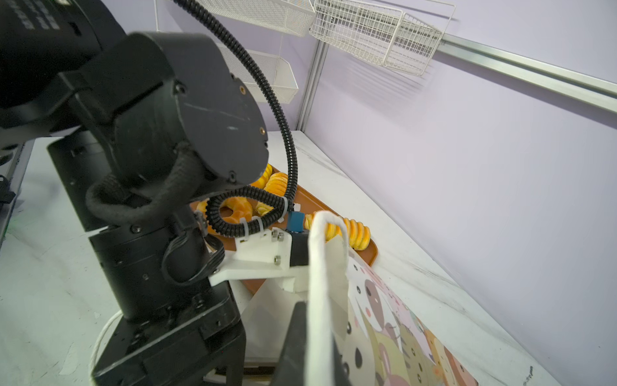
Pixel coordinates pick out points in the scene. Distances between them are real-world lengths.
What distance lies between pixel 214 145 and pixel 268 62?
2.226 feet

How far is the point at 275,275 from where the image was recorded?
16.6 centimetres

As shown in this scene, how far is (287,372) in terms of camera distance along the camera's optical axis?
0.063m

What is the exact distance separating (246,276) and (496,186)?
1.687 ft

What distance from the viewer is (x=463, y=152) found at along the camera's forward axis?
480 millimetres

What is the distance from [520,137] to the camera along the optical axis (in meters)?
0.405

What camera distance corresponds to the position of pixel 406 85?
21.95 inches

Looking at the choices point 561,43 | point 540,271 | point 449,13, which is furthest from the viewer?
point 449,13

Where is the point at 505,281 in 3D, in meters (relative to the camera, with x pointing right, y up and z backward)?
(0.402, -0.168, -0.459)

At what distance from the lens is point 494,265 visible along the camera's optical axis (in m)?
0.468

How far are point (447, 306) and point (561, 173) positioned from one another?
295 millimetres

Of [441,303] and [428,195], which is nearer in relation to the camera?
[441,303]

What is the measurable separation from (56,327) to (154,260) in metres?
0.275

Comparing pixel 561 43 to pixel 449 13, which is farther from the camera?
pixel 449 13

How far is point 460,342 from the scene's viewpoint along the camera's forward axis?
0.401 m

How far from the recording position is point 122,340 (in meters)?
0.122

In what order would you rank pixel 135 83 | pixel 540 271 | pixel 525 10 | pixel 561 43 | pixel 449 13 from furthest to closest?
pixel 449 13 → pixel 540 271 → pixel 525 10 → pixel 561 43 → pixel 135 83

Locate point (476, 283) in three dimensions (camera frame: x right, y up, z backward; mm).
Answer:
(374, -188, -500)

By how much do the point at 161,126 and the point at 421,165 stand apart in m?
0.586

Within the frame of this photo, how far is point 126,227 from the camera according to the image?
0.398ft

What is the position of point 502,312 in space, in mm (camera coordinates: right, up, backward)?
(406, -232, -471)

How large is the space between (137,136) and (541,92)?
1.855 ft

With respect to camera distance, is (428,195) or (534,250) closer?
(534,250)
